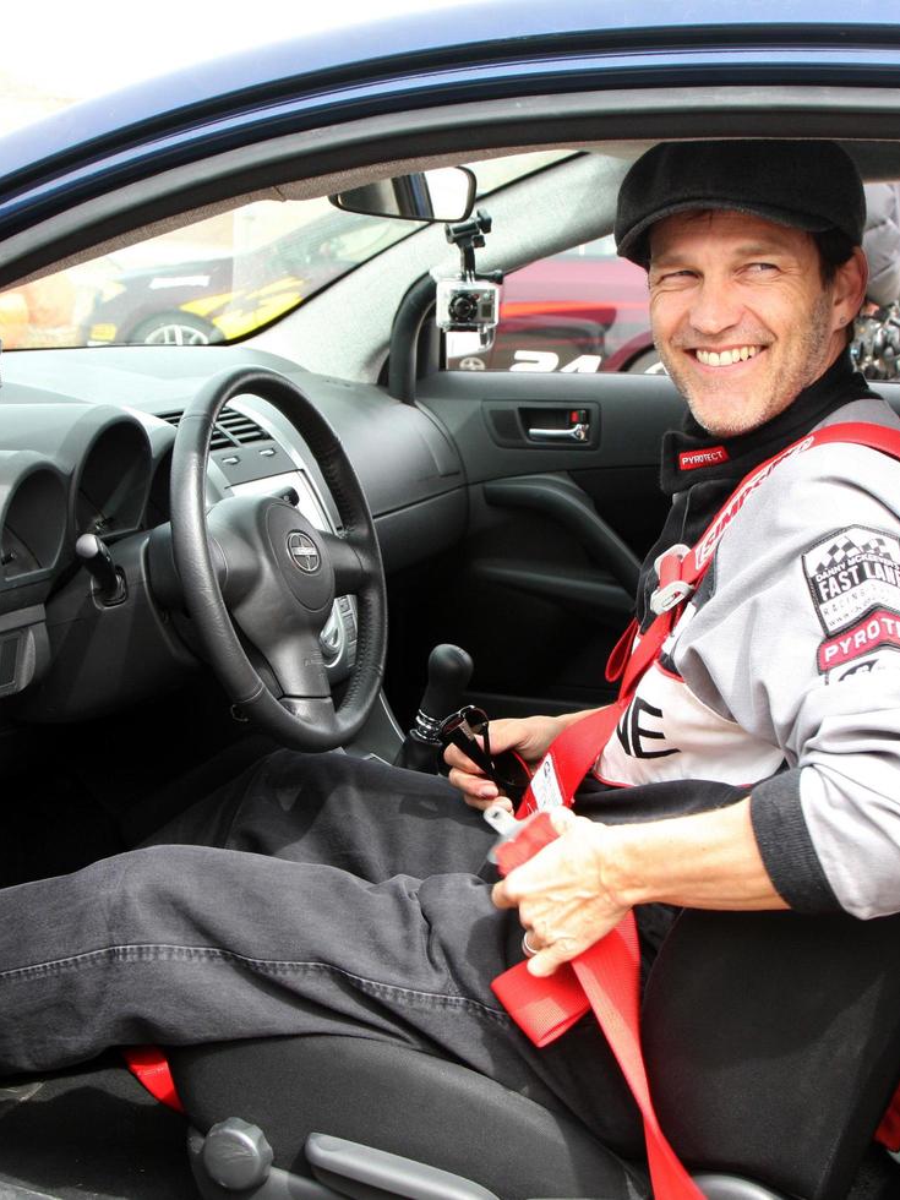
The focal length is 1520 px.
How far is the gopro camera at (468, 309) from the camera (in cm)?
307.8
